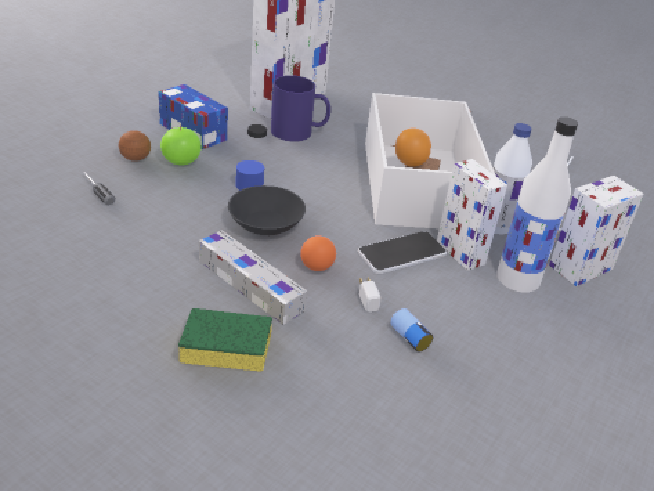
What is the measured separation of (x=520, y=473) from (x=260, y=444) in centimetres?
32.2

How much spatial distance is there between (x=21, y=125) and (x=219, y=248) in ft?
1.91

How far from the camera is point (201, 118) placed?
1.37 meters

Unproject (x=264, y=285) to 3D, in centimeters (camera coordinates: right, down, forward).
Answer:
(-8.9, 5.8, 103.6)

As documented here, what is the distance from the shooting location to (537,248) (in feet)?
3.55

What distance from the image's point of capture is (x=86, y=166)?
1.32m

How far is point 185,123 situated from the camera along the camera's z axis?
4.622ft

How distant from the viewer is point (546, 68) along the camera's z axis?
1.98 m

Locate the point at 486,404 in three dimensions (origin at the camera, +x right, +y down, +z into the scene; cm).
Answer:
(21.7, 21.7, 94.2)

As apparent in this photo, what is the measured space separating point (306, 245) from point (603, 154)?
0.85 meters

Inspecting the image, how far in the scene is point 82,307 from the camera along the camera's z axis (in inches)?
40.58

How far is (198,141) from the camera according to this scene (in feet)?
4.38

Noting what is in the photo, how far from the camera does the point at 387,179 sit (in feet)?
3.93

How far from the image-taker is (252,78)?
151.9 centimetres

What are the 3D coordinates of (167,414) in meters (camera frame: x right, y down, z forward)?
(-0.193, 0.206, 0.895)

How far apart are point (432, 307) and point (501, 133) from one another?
67.4cm

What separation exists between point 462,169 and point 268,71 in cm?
55.6
